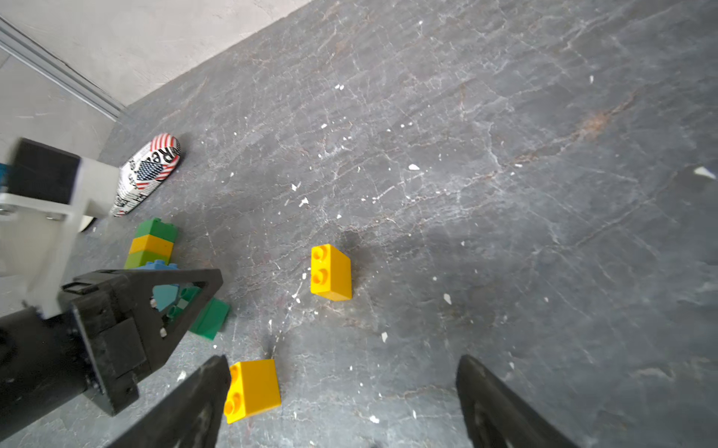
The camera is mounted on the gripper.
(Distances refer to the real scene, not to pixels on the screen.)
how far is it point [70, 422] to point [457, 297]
43.8 cm
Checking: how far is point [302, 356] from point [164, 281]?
11.3 cm
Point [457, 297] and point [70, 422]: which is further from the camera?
point [70, 422]
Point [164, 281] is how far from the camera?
17.5 cm
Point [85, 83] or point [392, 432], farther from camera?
point [85, 83]
